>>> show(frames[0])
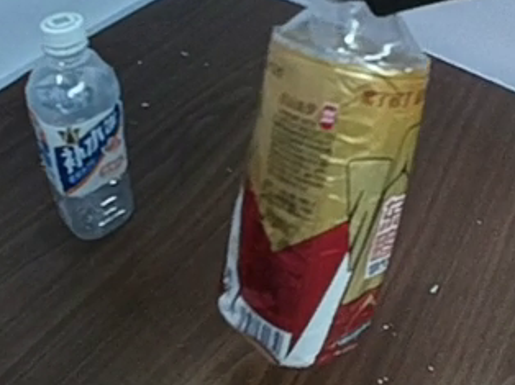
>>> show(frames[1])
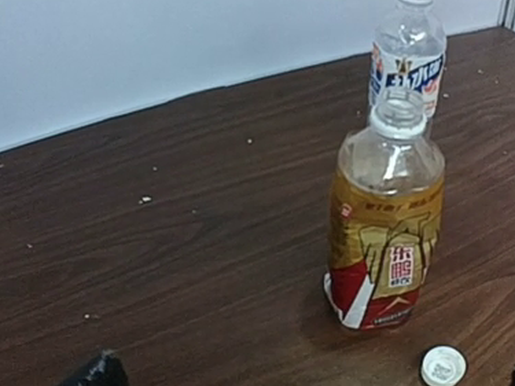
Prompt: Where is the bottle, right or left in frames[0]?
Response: Left.

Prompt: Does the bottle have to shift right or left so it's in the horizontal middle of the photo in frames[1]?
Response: Left.

